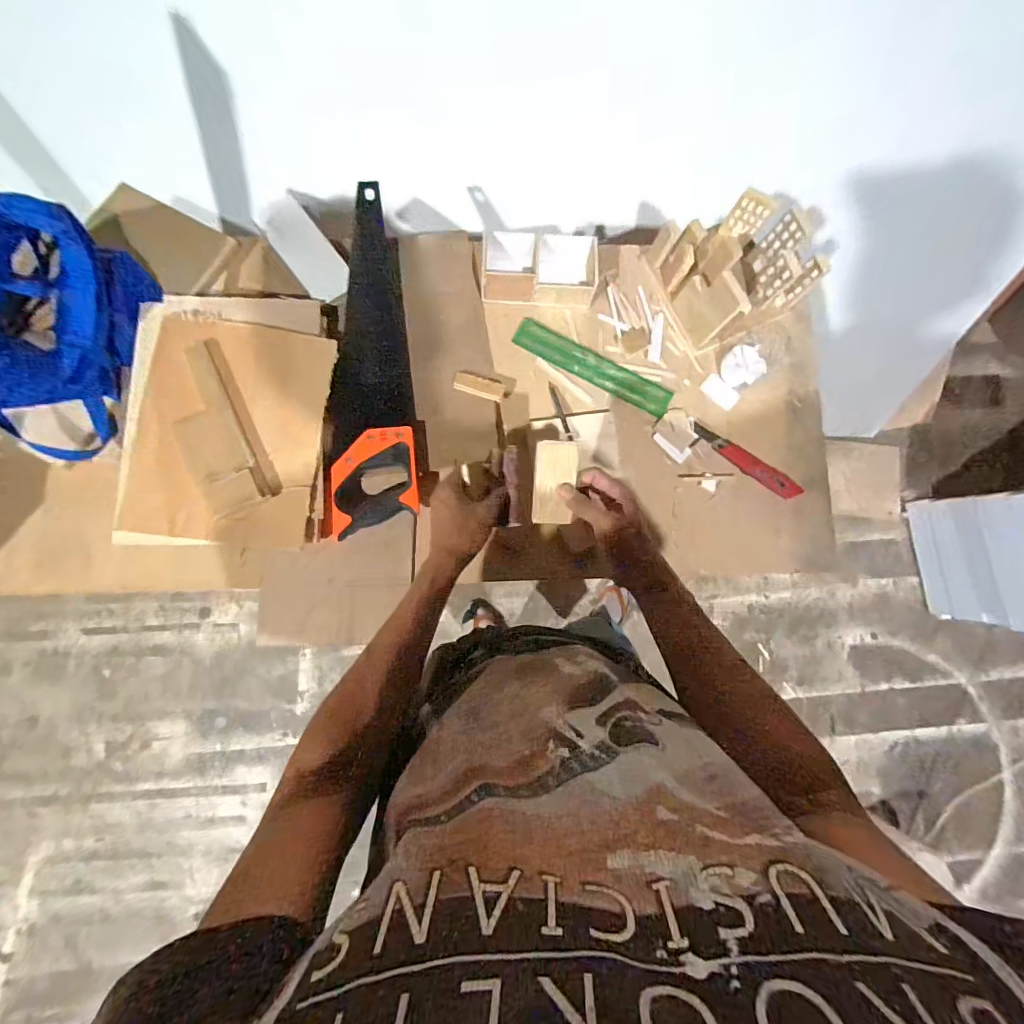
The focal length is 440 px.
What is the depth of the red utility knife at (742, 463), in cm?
65.2
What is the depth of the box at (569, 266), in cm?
65.7
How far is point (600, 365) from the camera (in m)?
0.643
